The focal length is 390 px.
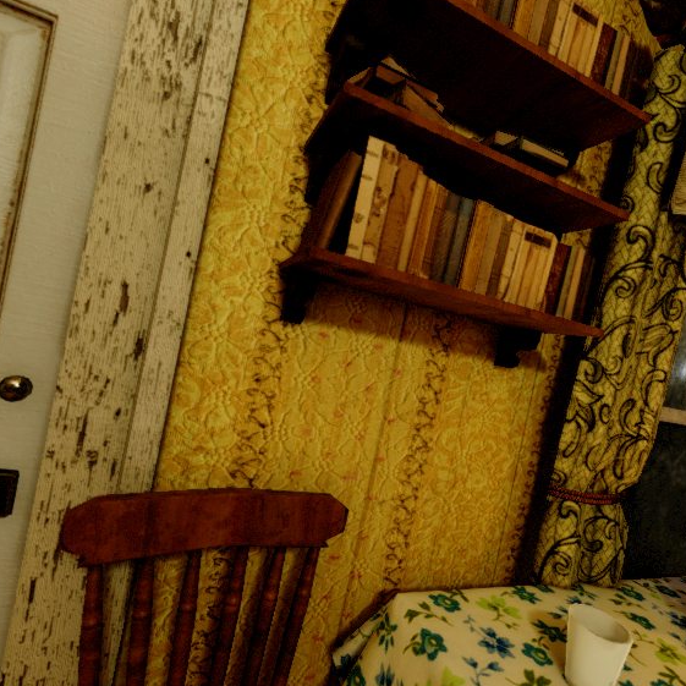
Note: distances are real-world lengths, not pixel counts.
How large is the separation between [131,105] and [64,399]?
0.64 metres

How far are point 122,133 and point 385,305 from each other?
71cm

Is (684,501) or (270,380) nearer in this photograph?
(270,380)

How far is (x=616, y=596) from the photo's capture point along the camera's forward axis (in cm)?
119

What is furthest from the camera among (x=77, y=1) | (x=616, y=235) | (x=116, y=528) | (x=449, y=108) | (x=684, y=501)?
(x=684, y=501)

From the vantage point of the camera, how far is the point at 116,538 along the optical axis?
0.73 metres

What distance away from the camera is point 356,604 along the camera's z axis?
3.68 ft

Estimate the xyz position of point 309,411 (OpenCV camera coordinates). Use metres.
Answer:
(-0.09, 0.18, 1.03)

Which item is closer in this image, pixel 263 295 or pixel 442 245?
pixel 442 245

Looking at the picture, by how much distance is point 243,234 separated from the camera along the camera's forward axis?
0.93 m

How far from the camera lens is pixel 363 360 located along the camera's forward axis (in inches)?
42.0

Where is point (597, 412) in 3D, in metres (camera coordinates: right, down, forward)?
(0.76, 0.21, 1.16)

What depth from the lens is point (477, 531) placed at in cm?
125

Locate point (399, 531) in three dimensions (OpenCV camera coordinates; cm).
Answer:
(17, 56, 115)

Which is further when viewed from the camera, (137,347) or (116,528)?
(137,347)

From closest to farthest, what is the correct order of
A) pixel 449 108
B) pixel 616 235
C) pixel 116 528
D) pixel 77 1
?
pixel 116 528 < pixel 77 1 < pixel 449 108 < pixel 616 235

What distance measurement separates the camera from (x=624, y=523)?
128 centimetres

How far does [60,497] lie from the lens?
850 mm

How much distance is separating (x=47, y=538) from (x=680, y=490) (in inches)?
90.6

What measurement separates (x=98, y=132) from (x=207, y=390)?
614 mm

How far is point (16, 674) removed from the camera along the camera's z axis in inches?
33.4

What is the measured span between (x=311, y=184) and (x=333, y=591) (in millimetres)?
1084

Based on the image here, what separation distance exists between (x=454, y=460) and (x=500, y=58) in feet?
3.44
